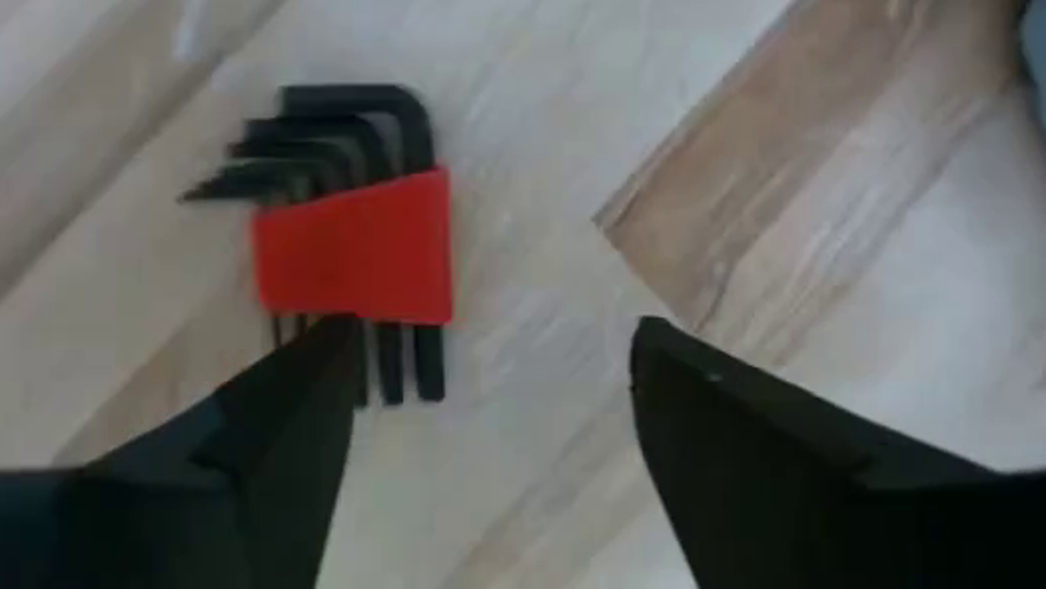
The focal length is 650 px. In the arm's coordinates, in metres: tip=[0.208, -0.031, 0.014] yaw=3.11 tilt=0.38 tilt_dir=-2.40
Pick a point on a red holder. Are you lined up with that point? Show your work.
Red holder: pixel (352, 250)
Where the gripper would land: (470, 328)
Offset right in the image ≈ -0.024 m
Offset up in the image ≈ 0.016 m
Image right, in the arm's axes = (cos(yaw), sin(yaw)) = (cos(3.11), sin(3.11)) = (-1.000, 0.032)
Image up, in the arm's axes = (-sin(yaw), cos(yaw)) = (-0.032, -1.000)
Move = offset right · image right + offset up · image up = -0.024 · (-1.000, 0.032) + 0.016 · (-0.032, -1.000) = (0.023, -0.017) m
Goal = tip + move = (0.208, -0.031) + (0.023, -0.017) = (0.231, -0.048) m
Length of the move = √(0.023² + (-0.017)²) = 0.029 m
Lined up (within 0.02 m)? 0.029 ≥ 0.02, so no
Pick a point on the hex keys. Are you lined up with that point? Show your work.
Hex keys: pixel (394, 360)
Where the gripper would land: (470, 328)
Offset right in the image ≈ -0.015 m
Offset up in the image ≈ -0.005 m
Image right, in the arm's axes = (cos(yaw), sin(yaw)) = (cos(3.11), sin(3.11)) = (-1.000, 0.032)
Image up, in the arm's axes = (-sin(yaw), cos(yaw)) = (-0.032, -1.000)
Move = offset right · image right + offset up · image up = -0.015 · (-1.000, 0.032) + (-0.005) · (-0.032, -1.000) = (0.015, 0.005) m
Goal = tip + move = (0.208, -0.031) + (0.015, 0.005) = (0.223, -0.026) m
Length of the move = √(0.015² + 0.005²) = 0.016 m
Lined up (within 0.02 m)? 0.016 < 0.02, so yes
